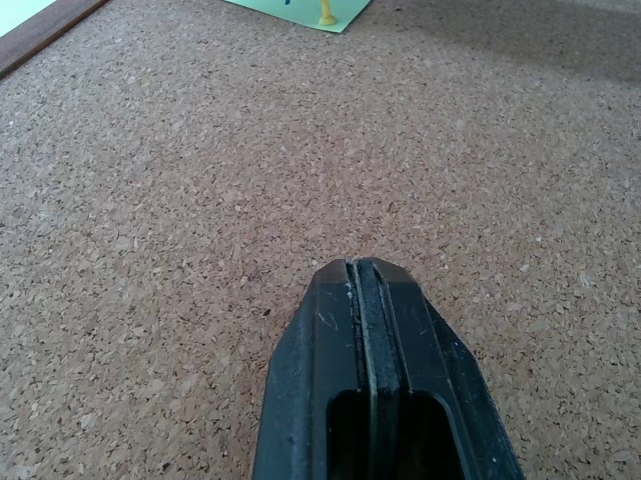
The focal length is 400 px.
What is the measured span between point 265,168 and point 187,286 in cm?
4.7

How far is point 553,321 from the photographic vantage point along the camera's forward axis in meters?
0.10

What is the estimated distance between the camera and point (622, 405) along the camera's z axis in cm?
9.3

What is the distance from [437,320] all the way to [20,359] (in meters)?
0.10

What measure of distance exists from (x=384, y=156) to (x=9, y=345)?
4.69 inches

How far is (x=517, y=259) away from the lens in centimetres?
11.4

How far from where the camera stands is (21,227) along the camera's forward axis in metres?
0.12

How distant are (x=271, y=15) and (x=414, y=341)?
0.575 feet

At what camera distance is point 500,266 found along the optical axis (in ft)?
0.37

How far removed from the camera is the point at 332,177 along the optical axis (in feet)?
0.42

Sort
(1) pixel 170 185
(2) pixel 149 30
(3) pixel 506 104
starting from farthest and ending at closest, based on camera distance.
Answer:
(2) pixel 149 30 → (3) pixel 506 104 → (1) pixel 170 185

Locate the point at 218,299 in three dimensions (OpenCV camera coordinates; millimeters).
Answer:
(-27, 15, 104)

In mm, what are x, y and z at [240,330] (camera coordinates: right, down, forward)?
(-20, 22, 100)

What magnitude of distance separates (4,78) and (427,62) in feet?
0.56

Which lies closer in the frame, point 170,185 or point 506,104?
point 170,185

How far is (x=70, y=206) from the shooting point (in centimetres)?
12.0

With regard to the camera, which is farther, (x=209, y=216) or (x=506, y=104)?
(x=506, y=104)

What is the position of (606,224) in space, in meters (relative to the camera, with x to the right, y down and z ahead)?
(0.090, -0.006, 0.122)

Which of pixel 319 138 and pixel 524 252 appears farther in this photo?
pixel 319 138

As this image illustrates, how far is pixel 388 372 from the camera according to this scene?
6.1 cm

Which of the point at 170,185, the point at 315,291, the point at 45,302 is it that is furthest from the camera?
the point at 170,185

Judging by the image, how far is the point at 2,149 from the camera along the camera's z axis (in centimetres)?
13.3

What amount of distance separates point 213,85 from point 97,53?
0.187 feet
